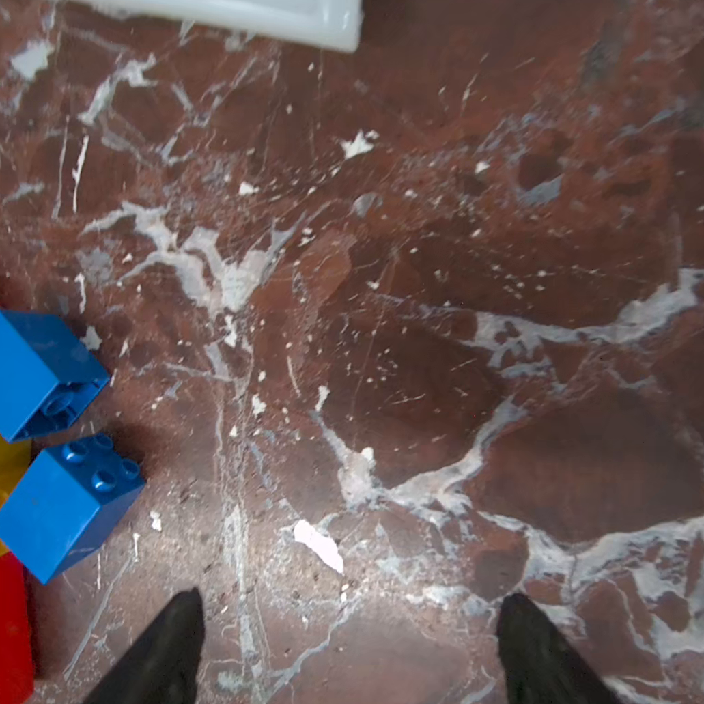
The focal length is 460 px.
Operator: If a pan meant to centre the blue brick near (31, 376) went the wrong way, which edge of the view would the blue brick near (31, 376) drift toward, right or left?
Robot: Left.
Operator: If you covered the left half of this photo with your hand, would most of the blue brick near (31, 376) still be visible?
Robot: No.
